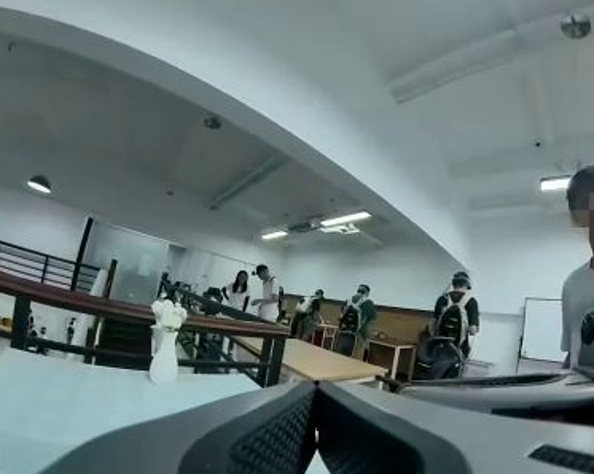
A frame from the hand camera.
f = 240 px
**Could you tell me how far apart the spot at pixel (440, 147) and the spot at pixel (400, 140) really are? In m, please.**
Approximately 0.99 metres.

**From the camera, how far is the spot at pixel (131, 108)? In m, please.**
Approximately 3.37 metres.

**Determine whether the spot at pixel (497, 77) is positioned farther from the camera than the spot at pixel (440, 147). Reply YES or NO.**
NO.

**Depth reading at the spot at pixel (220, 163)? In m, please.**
Approximately 4.67 metres.

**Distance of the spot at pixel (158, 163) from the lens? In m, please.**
Approximately 4.93 metres.

